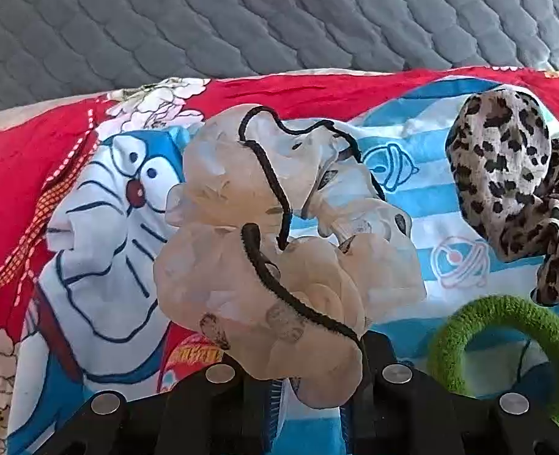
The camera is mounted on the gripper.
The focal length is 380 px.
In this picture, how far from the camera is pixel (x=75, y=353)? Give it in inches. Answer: About 6.0 inches
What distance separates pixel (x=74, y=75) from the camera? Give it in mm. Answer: About 403 millimetres
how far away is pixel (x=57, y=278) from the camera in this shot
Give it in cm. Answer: About 15.4 centimetres
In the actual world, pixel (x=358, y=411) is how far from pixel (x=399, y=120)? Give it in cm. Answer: About 20.0 centimetres
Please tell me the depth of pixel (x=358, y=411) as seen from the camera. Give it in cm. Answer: About 7.2 centimetres
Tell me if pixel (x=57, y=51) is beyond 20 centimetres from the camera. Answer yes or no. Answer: Yes
